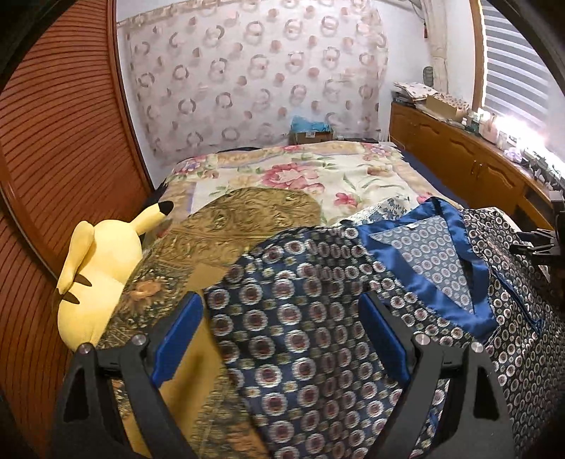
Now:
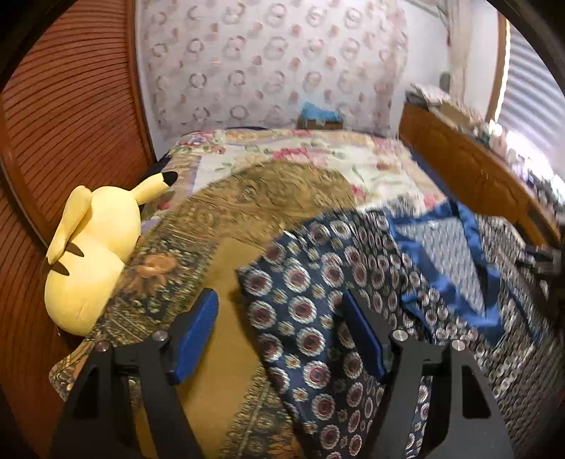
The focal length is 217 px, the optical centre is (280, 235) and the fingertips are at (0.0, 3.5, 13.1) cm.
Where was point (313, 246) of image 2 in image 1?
[267, 264]
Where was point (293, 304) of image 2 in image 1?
[247, 316]
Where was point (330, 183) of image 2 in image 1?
[292, 203]
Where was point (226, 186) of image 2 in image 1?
[201, 217]
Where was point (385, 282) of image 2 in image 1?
[345, 291]
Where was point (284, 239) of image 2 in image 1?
[243, 261]
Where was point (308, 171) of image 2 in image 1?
[272, 195]
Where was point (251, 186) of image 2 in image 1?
[222, 215]
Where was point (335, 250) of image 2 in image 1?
[288, 266]
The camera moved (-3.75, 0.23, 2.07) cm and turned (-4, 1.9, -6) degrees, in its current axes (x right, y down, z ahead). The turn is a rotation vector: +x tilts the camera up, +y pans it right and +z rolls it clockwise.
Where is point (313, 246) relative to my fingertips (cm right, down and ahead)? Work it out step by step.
Match in image 1: (267, 264)
Lens distortion: small
Without the rotation = (267, 264) rotated by (4, -1.9, 6) degrees = (258, 247)
Disparity in x = 258 - 313 = -55 px
Pixels from centre = 258 - 280 = -22 px
Depth = (focal length * move right - pixels from centre * move ahead) / disparity = (217 * (-3.75) - (-22) * 2.07) / (-55) = (-813.75 - (-45.54)) / (-55) = -768.21 / (-55) = 14.0 cm
Right of the camera = (x - centre x) * depth / focal length = (313 - 280) * 14.0 / 217 = 2.1 cm
Down from the camera = (y - centre y) * depth / focal length = (246 - 235) * 14.0 / 217 = 0.7 cm
From the fingertips = (right, down, depth) - fingertips = (2.1, 0.7, 14.0) - (0.0, 3.5, 13.1) = (2.1, -2.8, 0.9) cm
If I closed now, would that point be between the fingertips? no
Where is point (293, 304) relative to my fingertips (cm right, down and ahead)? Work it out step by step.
Match in image 1: (247, 316)
Lens distortion: small
Without the rotation = (247, 316) rotated by (4, -1.9, 6) degrees = (233, 295)
Disparity in x = 233 - 293 = -60 px
Pixels from centre = 233 - 280 = -47 px
Depth = (focal length * move right - pixels from centre * move ahead) / disparity = (217 * (-3.75) - (-47) * 2.07) / (-60) = (-813.75 - (-97.29)) / (-60) = -716.46 / (-60) = 11.9 cm
Right of the camera = (x - centre x) * depth / focal length = (293 - 280) * 11.9 / 217 = 0.7 cm
Down from the camera = (y - centre y) * depth / focal length = (304 - 235) * 11.9 / 217 = 3.8 cm
From the fingertips = (right, down, depth) - fingertips = (0.7, 3.8, 11.9) - (0.0, 3.5, 13.1) = (0.7, 0.3, -1.2) cm
If I closed now, would that point be between the fingertips? yes
